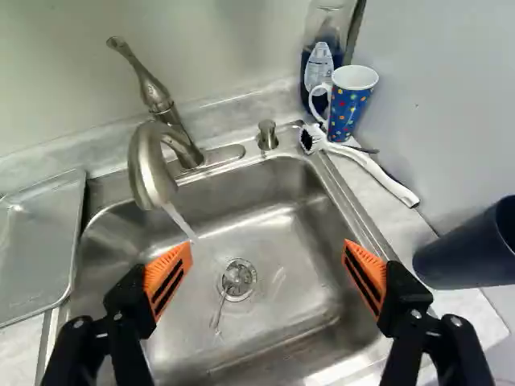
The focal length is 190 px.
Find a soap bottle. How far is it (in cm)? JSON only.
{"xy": [330, 16], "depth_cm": 34.1}
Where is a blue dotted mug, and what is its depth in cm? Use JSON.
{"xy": [355, 80], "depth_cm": 38.0}
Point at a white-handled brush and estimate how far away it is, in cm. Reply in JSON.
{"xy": [311, 137], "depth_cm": 43.0}
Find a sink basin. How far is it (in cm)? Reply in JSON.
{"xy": [276, 209], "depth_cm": 60.3}
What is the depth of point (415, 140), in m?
0.338
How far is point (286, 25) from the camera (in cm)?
39.3
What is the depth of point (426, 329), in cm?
9.6
